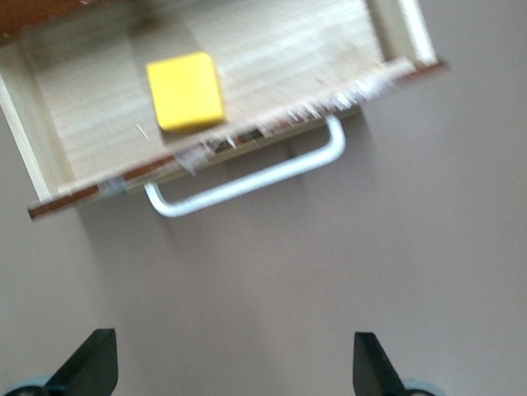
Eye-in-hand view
> How much does the wrist need to advance for the fingertips to be even with the handle? (Unit: mm) Spell it out.
One hundred eighty-five millimetres
> How much does the wrist need to advance for the fingertips to be even with the block? (Unit: mm) Spell it out.
One hundred sixty-three millimetres
> Tell me the sideways distance I'd have to cover to line up with the handle. (Unit: mm) Spell it out.
Right fifty-eight millimetres
